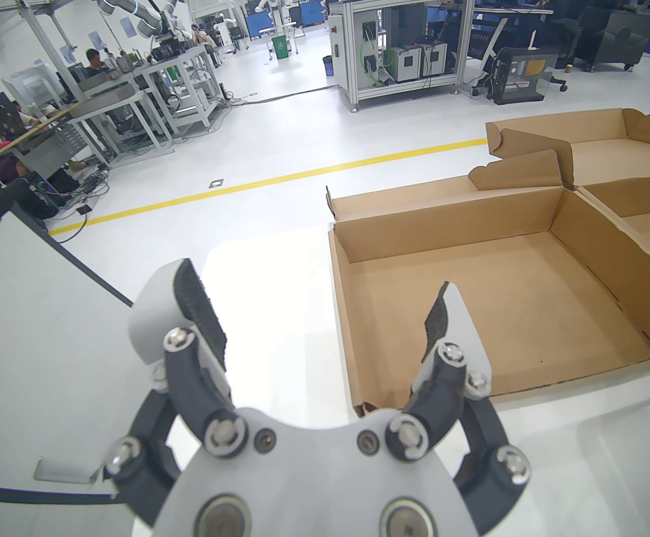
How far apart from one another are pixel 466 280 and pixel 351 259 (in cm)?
15.1

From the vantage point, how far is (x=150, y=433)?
6.6 centimetres

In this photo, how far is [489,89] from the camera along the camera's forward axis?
2288 millimetres

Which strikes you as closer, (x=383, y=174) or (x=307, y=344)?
(x=307, y=344)

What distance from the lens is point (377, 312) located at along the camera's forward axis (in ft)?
0.976

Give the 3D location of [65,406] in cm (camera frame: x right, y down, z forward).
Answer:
(-42.5, 22.8, 37.2)

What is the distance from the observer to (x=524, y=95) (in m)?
2.130

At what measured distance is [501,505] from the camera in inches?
2.01

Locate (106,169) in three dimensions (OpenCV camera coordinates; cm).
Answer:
(-269.9, -130.3, 295.3)

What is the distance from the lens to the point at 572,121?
1.407ft

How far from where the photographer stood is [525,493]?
0.566 ft

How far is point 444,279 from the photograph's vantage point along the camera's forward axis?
1.021ft

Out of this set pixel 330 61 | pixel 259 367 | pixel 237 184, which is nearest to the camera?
pixel 259 367

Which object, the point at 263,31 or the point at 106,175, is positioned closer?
the point at 106,175

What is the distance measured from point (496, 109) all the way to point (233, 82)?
454.2cm

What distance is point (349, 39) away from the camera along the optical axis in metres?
2.187

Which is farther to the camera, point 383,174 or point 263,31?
point 263,31

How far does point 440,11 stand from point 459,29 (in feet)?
2.928

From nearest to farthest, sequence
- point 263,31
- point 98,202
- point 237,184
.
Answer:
point 237,184 → point 98,202 → point 263,31

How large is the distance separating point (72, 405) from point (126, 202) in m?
2.513

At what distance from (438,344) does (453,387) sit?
15mm

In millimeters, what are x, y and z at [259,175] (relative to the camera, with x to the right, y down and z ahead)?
(-494, -827, 2088)

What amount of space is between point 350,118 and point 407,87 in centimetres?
67.9
